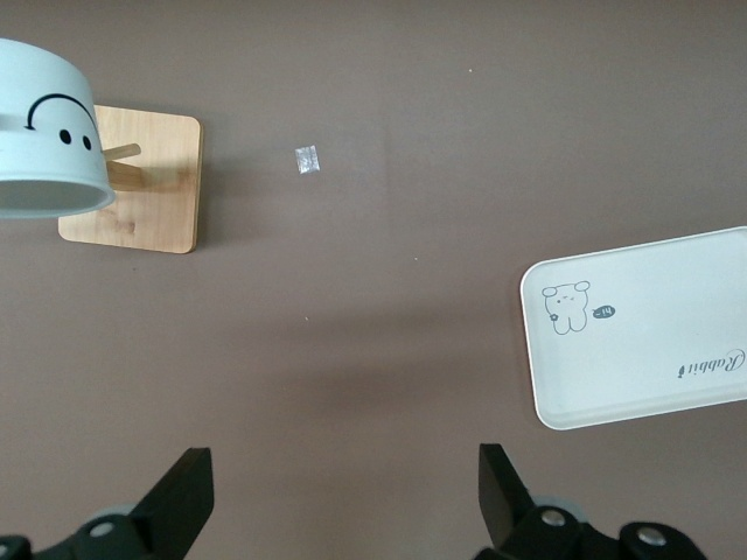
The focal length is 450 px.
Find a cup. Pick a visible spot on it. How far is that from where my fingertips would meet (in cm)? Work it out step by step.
Where the fingertips would meet: pixel (348, 456), depth ~ 16.4 cm
Cup: pixel (41, 130), depth ~ 26.5 cm
Ahead = object depth - fingertip depth = 26.5 - 16.4 = 10.1 cm
Right of the fingertips ~ -18.8 cm
Down from the fingertips ~ -15.4 cm
Total distance = sqrt(ahead**2 + right**2 + down**2) = sqrt(10.1**2 + (-18.8)**2 + (-15.4)**2) = 26.3 cm
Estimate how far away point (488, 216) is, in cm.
54.7
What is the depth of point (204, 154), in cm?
53.7
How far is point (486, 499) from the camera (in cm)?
13.8
